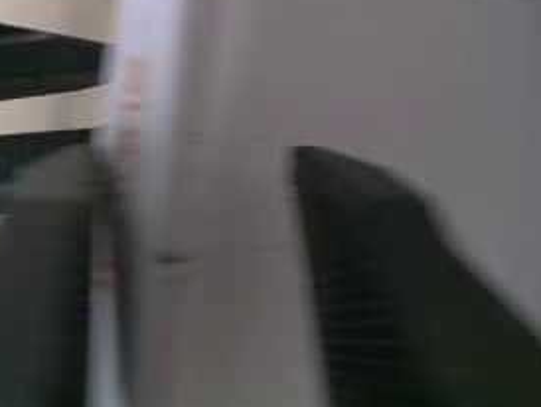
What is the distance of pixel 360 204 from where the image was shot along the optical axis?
8.1cm

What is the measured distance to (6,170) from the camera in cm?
13.8

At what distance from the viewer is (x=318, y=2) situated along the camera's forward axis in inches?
4.09

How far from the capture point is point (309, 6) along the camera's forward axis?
0.338ft

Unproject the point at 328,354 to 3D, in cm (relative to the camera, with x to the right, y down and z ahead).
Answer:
(0.6, 1.5, 8.4)

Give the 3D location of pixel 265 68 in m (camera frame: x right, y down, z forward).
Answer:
(-0.001, -0.017, 0.099)

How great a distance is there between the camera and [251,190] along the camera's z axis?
0.098 metres

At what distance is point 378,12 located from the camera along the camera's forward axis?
0.360ft

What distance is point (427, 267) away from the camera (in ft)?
0.249

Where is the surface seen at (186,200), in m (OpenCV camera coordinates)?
(-0.010, 0.000, 0.092)

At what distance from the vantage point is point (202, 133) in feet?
0.307

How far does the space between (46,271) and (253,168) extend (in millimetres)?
36

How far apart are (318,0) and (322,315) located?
0.140 feet

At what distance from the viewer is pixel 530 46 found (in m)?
0.123
